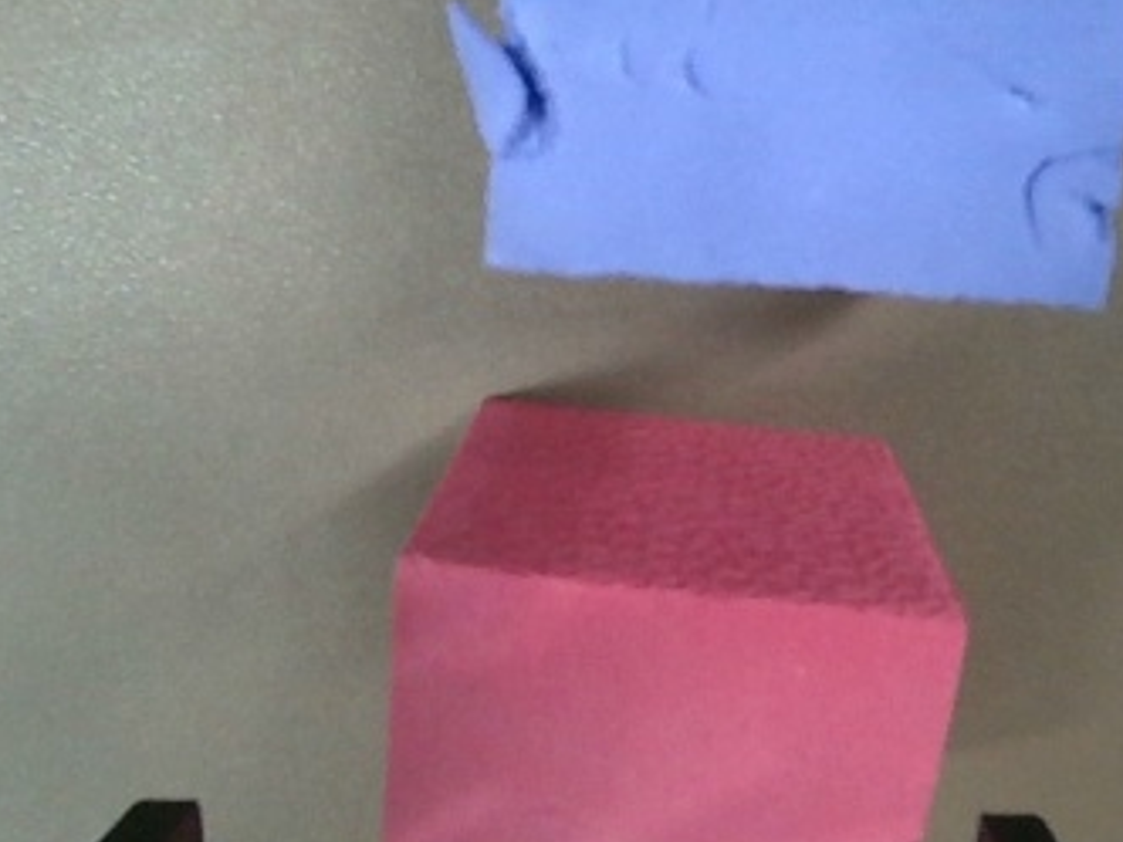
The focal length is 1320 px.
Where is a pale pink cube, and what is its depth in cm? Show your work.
Pixel: (681, 634)
Opposite edges: (392, 709), (938, 757)
Apparent size = sqrt((938 - 392)^2 + (757 - 709)^2) = 548 px
Physical size ≈ 5.8 cm
Depth = focal length * physical size / apparent size = 1320 * 5.8 / 548 = 14.0 cm
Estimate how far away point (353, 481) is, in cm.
19.5
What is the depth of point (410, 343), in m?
0.189
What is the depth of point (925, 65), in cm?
12.0
